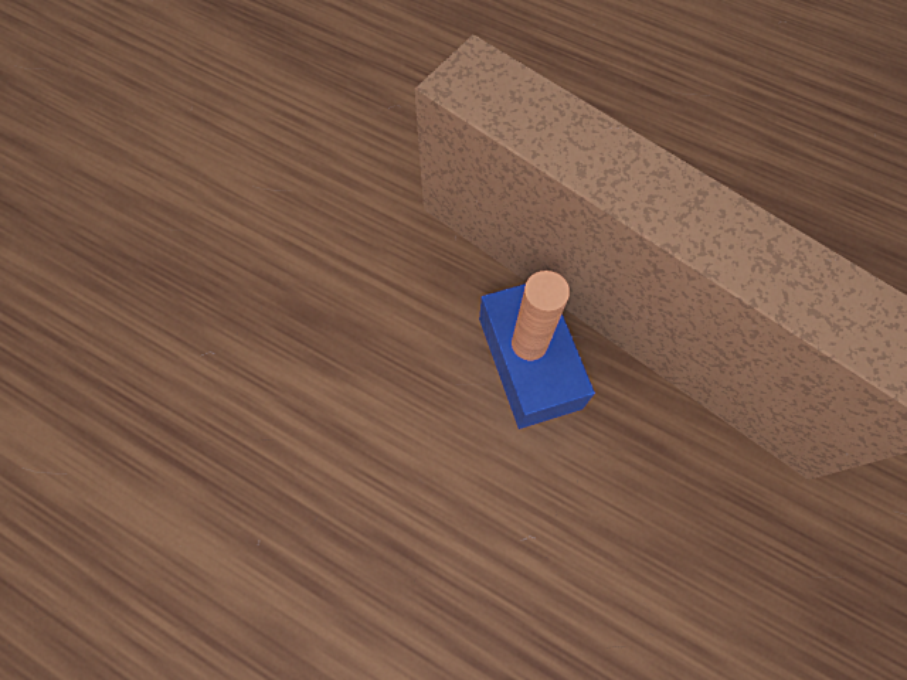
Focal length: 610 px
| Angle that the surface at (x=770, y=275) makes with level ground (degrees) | 0° |
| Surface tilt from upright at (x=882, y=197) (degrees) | 90° |
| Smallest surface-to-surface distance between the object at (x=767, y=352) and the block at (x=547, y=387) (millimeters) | 5mm |
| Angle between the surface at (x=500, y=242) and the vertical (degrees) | 0° |
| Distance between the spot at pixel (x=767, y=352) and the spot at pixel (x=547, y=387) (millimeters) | 93mm |
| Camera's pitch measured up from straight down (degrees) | 21° |
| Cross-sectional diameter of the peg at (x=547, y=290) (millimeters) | 17mm |
